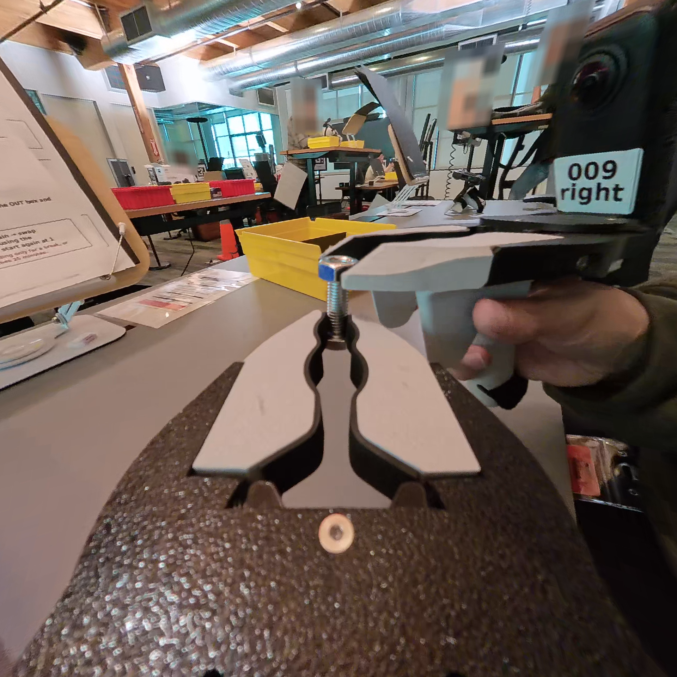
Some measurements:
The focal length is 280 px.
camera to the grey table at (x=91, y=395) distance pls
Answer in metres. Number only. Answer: 0.320
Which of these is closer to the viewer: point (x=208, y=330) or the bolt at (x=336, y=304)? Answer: bolt at (x=336, y=304)
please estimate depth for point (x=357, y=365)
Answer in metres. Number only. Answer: 0.102
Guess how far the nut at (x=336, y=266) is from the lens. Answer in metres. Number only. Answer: 0.116
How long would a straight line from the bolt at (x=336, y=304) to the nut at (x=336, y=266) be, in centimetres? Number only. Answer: 1.6
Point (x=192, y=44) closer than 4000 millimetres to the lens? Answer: no
